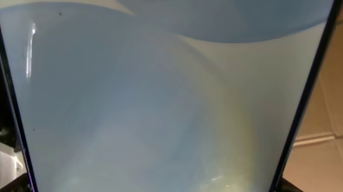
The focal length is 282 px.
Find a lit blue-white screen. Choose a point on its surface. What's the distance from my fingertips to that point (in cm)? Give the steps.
Where the fingertips would meet: at (154, 188), depth ≈ 9.5 cm
Lit blue-white screen: at (161, 88), depth ≈ 6.8 cm
Ahead = object depth - fingertip depth = 6.8 - 9.5 = -2.7 cm
Right of the fingertips ≈ 0.2 cm
Down from the fingertips ≈ -3.4 cm
Straight-line distance = sqrt(ahead^2 + right^2 + down^2) = sqrt((-2.7)^2 + 0.2^2 + (-3.4)^2) = 4.3 cm
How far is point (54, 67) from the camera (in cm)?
6.5
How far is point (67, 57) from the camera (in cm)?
6.4
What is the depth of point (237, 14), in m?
0.059
